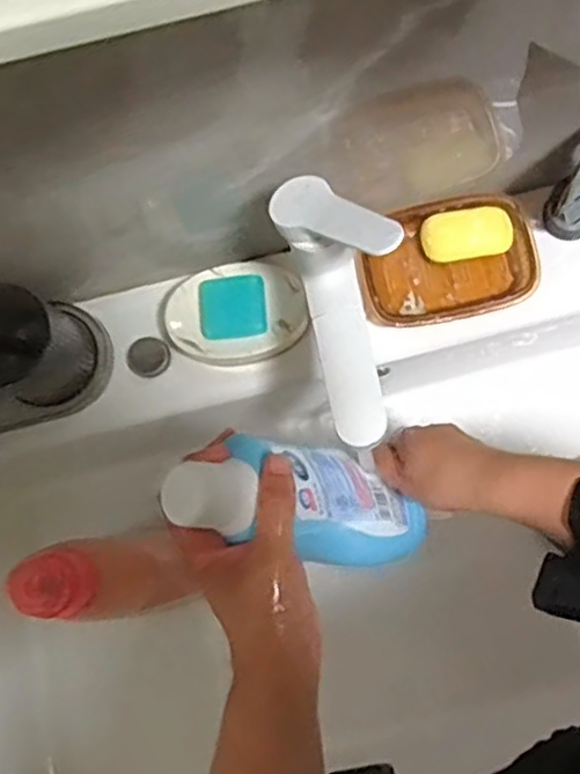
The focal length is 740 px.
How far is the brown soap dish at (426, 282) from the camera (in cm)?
63.7
